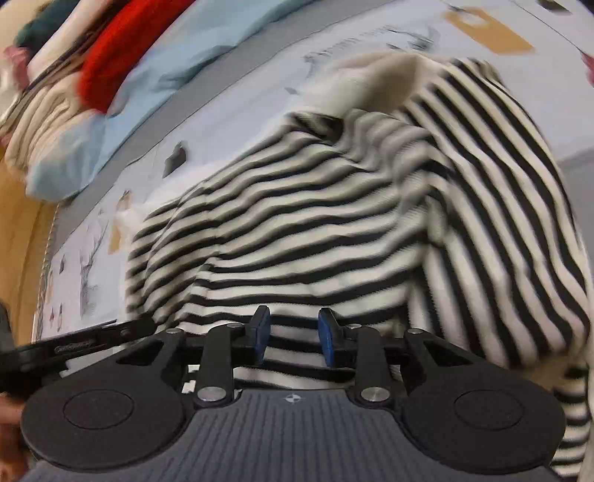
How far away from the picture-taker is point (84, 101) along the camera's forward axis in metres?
0.548

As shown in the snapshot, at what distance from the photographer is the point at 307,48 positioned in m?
0.304

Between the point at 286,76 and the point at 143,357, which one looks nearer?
the point at 143,357

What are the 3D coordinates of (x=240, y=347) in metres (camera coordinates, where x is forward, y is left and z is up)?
(0.087, 0.019, -0.032)

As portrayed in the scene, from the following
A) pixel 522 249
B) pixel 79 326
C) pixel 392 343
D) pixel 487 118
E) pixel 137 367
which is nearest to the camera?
pixel 137 367

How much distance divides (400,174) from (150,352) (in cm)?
14.3

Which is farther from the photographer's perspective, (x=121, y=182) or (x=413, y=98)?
(x=121, y=182)

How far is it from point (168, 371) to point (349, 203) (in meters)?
0.130

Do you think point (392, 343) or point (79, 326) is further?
point (79, 326)

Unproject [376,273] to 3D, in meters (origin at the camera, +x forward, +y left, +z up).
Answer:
(0.138, -0.040, -0.012)

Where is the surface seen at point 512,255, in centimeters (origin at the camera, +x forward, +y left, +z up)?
(10.8, -10.7, -0.3)

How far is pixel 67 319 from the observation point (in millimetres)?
506

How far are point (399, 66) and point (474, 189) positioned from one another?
0.110 m

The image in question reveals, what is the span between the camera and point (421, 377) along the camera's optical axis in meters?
0.064

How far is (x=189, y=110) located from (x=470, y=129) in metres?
0.452

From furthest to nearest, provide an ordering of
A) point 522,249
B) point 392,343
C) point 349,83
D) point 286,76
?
point 286,76 → point 349,83 → point 522,249 → point 392,343

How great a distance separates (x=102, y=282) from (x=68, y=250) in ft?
1.391

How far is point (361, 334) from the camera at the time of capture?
90mm

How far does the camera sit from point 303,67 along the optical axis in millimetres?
289

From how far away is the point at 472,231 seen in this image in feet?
0.403

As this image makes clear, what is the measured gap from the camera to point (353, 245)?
0.149m

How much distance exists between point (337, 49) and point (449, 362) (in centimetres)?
33.9

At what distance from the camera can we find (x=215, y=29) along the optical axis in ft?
1.394
